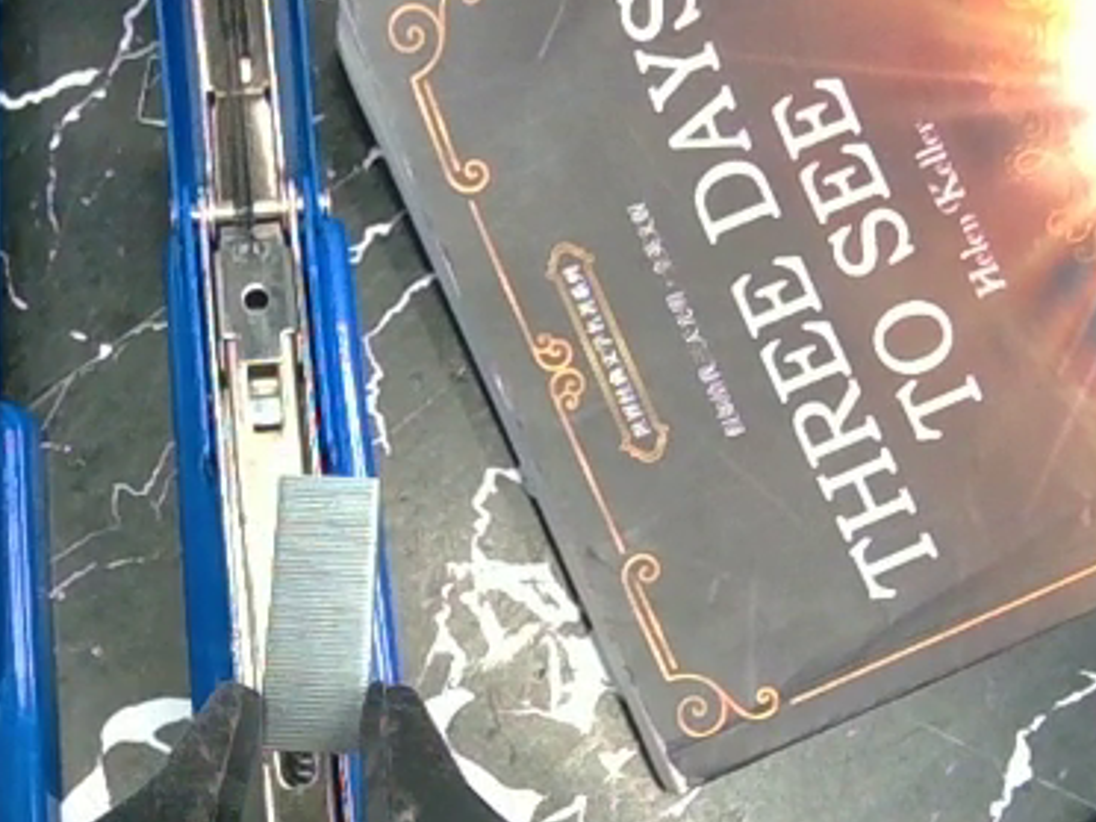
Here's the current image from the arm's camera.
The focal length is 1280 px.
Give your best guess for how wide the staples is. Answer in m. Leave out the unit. 0.012
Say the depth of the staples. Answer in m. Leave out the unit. 0.149
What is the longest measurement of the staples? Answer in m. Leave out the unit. 0.032
